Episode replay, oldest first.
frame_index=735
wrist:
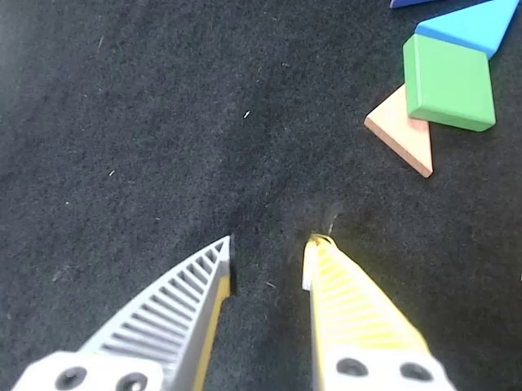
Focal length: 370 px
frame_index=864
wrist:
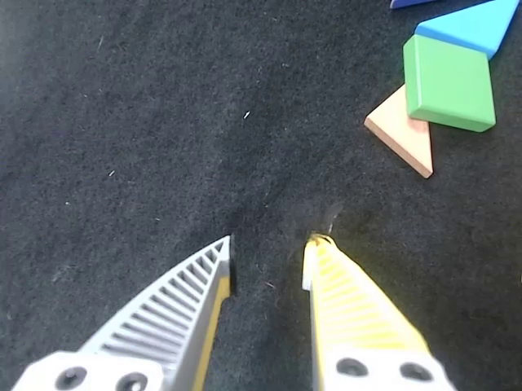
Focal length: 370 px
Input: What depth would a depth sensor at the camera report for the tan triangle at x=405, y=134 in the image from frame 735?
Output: 147 millimeters.
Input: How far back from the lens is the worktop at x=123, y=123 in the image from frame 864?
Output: 172 millimeters.
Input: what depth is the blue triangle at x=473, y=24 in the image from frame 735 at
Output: 154 millimeters.
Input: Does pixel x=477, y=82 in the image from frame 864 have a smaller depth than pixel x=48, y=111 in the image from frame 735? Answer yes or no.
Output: Yes.
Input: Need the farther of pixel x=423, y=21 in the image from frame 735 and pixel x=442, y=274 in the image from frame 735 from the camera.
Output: Pixel x=423, y=21 in the image from frame 735.
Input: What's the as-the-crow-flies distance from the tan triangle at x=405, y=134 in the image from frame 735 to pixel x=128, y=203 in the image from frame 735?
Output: 119 millimeters.
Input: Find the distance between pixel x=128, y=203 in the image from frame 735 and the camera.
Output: 162 millimeters.
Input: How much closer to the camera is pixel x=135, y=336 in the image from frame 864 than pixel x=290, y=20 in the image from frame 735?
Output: 90 millimeters.
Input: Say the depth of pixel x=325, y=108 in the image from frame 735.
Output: 162 millimeters.
